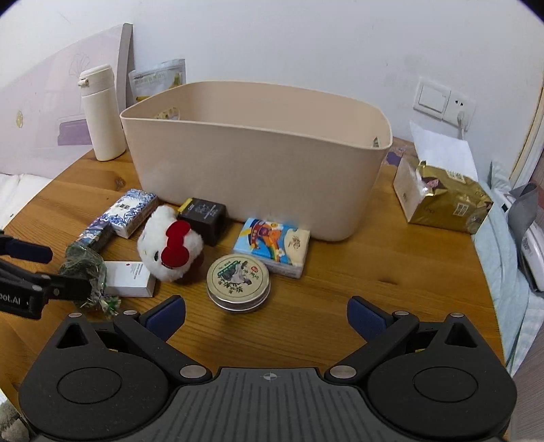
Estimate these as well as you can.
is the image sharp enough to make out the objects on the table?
Yes, the tabletop is evenly lit and the objects are mostly in clear focus.
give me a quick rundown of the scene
A wooden table against a white wall holds a large cream bin with small boxes, a round tin and a fuzzy white and red item in front of it. A white tumbler stands at the back left and an open gold box sits on the right. Black gripper fingers show at the bottom, and another black gripper reaches in from the left next to a fuzzy grey-green item.
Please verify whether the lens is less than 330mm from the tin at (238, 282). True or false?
true
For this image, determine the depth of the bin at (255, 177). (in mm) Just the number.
220
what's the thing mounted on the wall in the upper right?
It's a white wall plate with a switch and an outlet with something plugged in.
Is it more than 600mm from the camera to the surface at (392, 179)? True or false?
false
